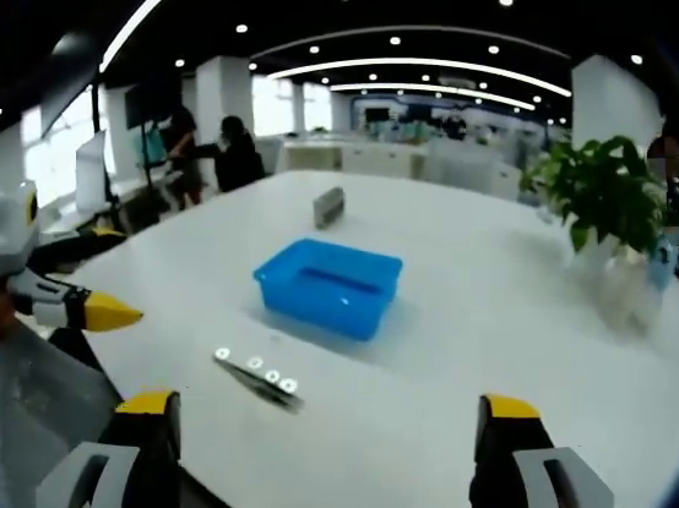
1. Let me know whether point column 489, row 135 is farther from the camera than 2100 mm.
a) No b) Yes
b
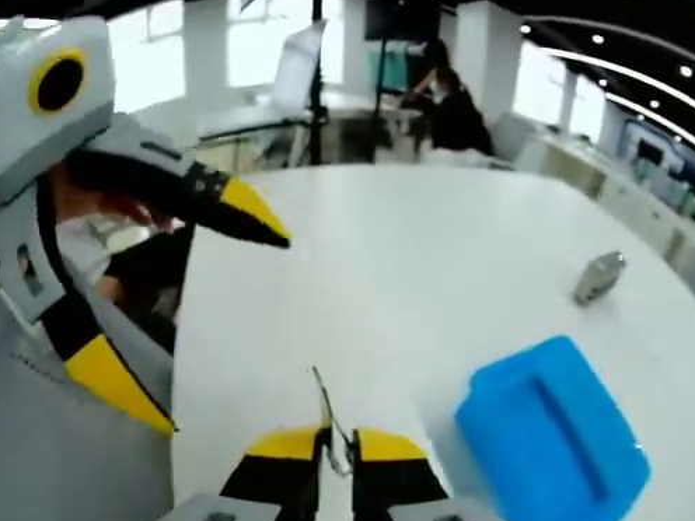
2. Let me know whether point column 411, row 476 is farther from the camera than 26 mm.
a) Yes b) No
a
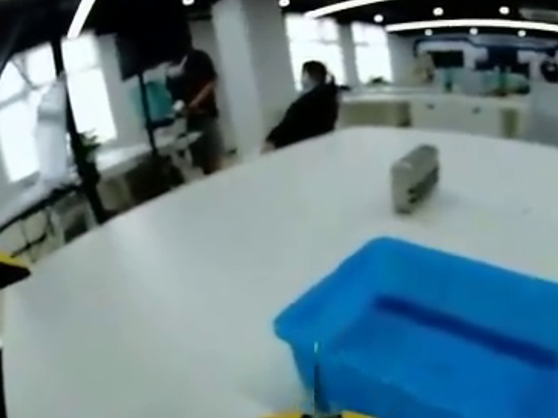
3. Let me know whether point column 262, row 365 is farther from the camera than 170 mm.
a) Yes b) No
a
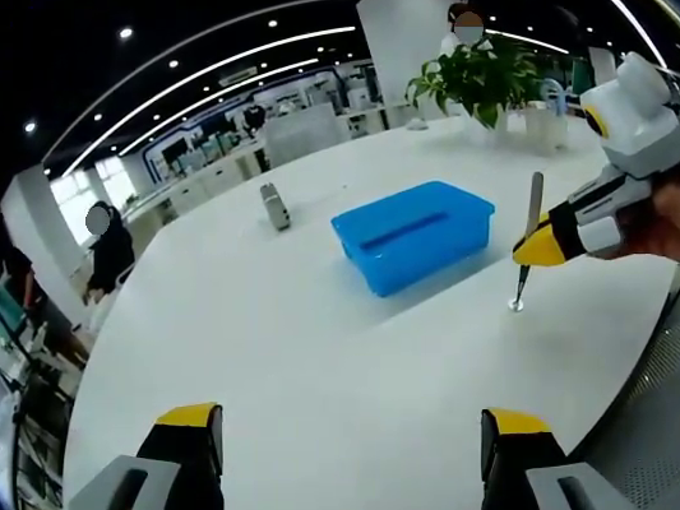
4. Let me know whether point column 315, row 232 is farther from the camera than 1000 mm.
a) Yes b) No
b
